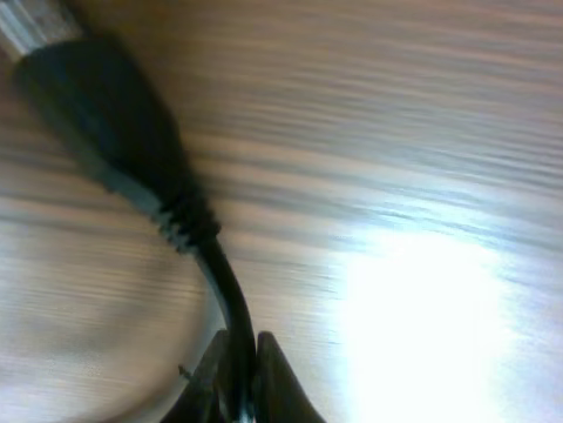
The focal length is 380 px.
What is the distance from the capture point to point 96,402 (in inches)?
6.17

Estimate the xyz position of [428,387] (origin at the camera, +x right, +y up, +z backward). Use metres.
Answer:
(0.059, -0.071, -0.158)

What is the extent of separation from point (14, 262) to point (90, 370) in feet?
0.18

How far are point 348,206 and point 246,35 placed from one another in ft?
0.18

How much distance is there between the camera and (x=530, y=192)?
0.12 metres

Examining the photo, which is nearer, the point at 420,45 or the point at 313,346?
the point at 420,45

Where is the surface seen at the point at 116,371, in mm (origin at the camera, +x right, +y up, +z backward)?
(-67, -65, -149)

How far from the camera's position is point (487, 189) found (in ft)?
0.39

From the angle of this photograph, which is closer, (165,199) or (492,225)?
(165,199)

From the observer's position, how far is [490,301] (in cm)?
13.8

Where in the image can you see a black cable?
(224,283)

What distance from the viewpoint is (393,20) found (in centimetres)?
9.4

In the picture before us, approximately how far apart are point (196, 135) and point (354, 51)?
0.05 meters

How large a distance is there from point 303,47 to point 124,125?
4.8 centimetres

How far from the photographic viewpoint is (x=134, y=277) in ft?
0.42

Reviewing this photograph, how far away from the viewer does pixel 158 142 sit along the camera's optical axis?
94 mm

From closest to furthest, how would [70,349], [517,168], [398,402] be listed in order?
[517,168] < [70,349] < [398,402]

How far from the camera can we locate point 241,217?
0.387ft
